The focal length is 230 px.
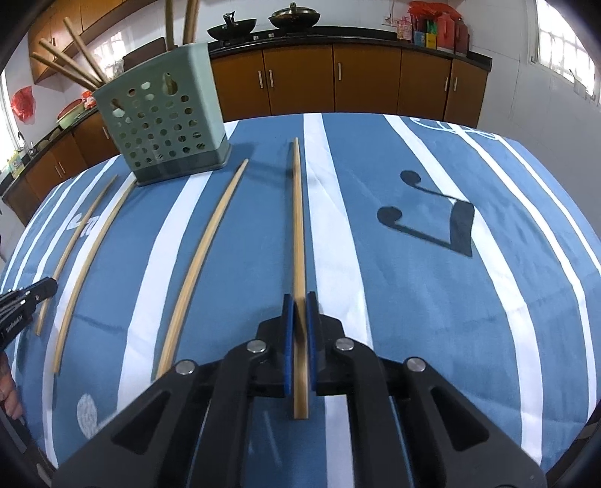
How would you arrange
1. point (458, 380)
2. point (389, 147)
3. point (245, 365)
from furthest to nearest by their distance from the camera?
point (389, 147), point (458, 380), point (245, 365)

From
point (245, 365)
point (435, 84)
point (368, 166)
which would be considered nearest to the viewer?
point (245, 365)

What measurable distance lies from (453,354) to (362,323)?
0.06 meters

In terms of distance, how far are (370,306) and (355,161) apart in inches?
6.19

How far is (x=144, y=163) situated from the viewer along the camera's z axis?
21.6 cm

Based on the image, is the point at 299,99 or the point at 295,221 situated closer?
the point at 295,221

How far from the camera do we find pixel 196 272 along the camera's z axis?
145 millimetres

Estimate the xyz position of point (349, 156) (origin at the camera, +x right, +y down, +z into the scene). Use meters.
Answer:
(0.053, -0.095, 0.232)

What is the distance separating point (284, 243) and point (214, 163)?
0.14m

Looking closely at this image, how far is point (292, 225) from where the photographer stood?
0.560 feet

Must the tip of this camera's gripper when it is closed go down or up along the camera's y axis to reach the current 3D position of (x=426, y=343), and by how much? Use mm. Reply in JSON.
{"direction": "down", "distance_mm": 19}

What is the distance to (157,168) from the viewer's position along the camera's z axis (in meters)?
0.22

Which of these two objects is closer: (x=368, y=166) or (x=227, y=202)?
(x=227, y=202)

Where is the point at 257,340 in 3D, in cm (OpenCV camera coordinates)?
(-1.6, 3.6, 8.0)

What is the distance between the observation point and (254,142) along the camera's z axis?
0.879 ft

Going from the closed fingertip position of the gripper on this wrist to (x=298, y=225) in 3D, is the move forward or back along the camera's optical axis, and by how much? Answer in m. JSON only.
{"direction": "forward", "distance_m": 0.036}

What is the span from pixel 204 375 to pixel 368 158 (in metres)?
0.24

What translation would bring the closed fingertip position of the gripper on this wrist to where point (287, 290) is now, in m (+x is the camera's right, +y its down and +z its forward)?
(-0.008, -0.009, 0.008)

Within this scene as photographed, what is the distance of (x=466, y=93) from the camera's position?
101.7 cm

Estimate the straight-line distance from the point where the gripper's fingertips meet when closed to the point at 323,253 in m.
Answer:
0.04

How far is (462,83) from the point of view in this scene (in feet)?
3.18

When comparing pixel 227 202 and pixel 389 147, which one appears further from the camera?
pixel 389 147

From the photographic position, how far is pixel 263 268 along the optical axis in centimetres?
14.8

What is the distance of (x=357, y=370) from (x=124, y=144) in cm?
29.7

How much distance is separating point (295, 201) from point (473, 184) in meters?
0.20

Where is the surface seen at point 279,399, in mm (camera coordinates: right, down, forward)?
(-10, 78, 97)

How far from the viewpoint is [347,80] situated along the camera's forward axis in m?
1.05
